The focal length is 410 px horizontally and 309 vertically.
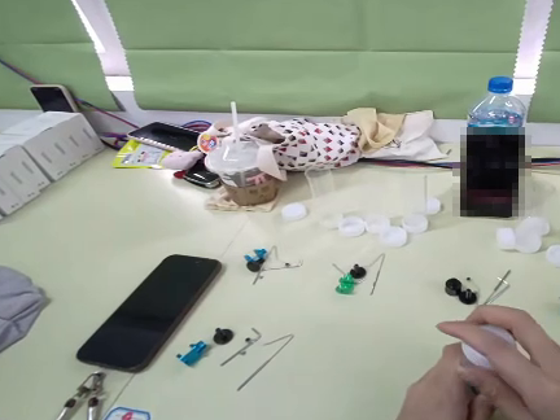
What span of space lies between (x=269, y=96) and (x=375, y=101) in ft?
0.613

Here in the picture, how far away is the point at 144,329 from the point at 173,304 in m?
0.039

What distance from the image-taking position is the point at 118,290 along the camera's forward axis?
0.583 m

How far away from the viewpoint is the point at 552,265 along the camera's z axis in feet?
1.486

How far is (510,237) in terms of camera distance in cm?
47.6

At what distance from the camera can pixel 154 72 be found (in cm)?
78.6

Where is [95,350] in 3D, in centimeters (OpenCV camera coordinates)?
(-17.9, 18.2, 51.7)

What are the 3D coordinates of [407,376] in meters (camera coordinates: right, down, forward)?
(0.123, 0.205, 0.415)

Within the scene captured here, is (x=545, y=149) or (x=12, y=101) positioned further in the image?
(x=12, y=101)

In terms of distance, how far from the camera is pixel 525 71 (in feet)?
1.770

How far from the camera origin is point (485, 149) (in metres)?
0.478

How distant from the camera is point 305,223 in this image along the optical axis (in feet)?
1.997

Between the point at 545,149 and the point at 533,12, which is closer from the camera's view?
the point at 533,12

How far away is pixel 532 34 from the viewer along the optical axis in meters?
0.498

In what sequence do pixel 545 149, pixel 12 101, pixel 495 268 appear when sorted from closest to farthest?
pixel 495 268 < pixel 545 149 < pixel 12 101

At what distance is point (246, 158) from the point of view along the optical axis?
0.608 m

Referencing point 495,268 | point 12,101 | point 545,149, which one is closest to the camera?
point 495,268

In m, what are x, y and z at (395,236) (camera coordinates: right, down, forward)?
(0.153, 0.048, 0.542)

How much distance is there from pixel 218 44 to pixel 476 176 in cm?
52.7

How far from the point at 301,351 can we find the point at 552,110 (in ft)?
1.853

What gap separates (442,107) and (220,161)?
1.238 feet

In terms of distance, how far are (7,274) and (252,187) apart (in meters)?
0.337

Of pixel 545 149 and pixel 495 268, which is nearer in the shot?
pixel 495 268
